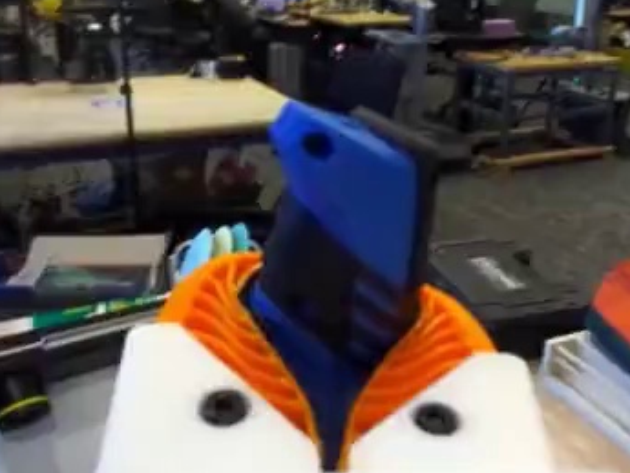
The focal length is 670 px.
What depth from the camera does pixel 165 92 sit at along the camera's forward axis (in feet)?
8.488

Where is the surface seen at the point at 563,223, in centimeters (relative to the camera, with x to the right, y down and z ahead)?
(121.9, -6.3, 327.6)

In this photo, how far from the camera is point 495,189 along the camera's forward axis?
370.2 cm

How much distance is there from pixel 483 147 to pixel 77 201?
251.4 centimetres

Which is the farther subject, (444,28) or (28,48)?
(444,28)

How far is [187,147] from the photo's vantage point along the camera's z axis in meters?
2.164

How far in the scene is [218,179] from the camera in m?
2.737

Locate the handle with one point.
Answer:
(346,251)

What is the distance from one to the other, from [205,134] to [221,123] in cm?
7.3

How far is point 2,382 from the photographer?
0.866 ft

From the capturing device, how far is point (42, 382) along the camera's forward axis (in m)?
0.272

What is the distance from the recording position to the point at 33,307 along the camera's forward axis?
112.4cm

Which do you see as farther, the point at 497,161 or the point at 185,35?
the point at 185,35

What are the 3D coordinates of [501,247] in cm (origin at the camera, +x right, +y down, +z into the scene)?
(26.3, 1.5, 94.2)

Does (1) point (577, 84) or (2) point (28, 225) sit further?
(1) point (577, 84)

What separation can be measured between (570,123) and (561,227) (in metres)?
1.420

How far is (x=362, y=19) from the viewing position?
13.581 ft

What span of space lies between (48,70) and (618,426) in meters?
3.563
